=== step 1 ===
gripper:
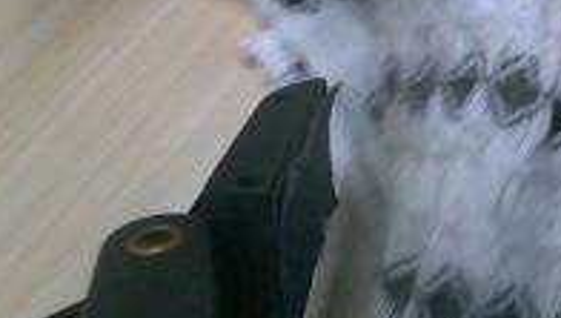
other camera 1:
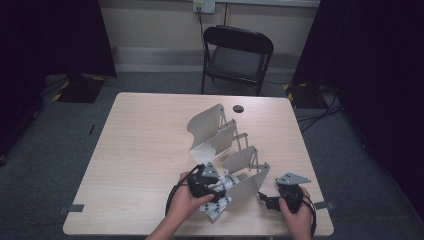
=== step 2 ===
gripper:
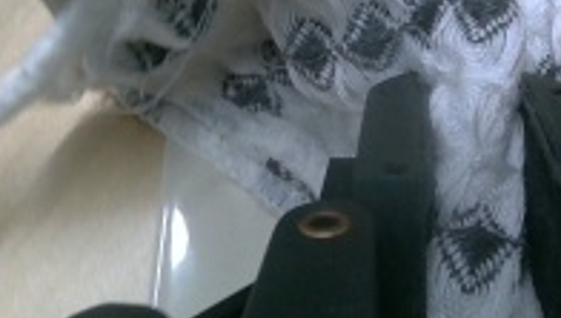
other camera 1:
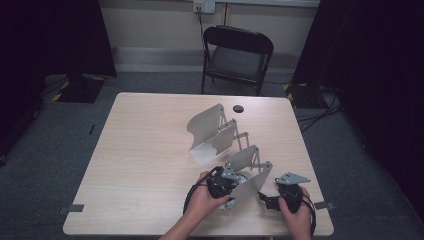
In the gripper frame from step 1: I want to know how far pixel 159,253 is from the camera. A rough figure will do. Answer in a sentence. The camera is separated from pixel 159,253 by 7 centimetres.
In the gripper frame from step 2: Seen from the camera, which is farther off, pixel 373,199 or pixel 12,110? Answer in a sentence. Comparing how far pixel 373,199 and pixel 12,110 are from the camera, the farther is pixel 12,110.
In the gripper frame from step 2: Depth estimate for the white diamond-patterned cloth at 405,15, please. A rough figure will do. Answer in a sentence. From the lens, the white diamond-patterned cloth at 405,15 is about 9 centimetres away.
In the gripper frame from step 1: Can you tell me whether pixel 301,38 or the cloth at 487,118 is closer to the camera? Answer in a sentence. Of pixel 301,38 and the cloth at 487,118, the lower depth value goes to the cloth at 487,118.
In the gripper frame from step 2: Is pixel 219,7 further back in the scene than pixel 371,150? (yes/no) yes
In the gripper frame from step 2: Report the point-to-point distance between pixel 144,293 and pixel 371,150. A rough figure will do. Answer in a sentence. The actual distance between pixel 144,293 and pixel 371,150 is close to 6 centimetres.
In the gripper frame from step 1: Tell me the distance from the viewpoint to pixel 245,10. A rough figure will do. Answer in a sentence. From the lens, pixel 245,10 is about 15 centimetres away.
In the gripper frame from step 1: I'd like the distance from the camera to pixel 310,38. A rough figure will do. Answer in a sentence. In camera coordinates, pixel 310,38 has a depth of 12 centimetres.
